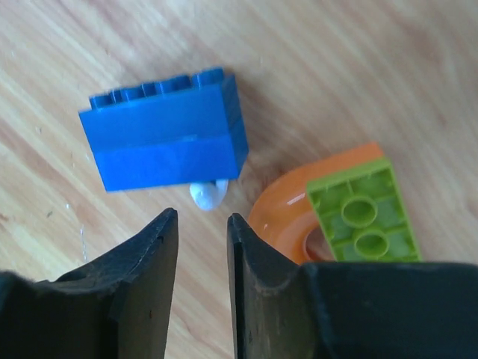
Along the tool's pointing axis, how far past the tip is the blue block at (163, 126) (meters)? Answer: About 0.018 meters
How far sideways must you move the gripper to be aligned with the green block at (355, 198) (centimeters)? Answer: 6.0 centimeters right
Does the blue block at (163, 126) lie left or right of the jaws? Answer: Left
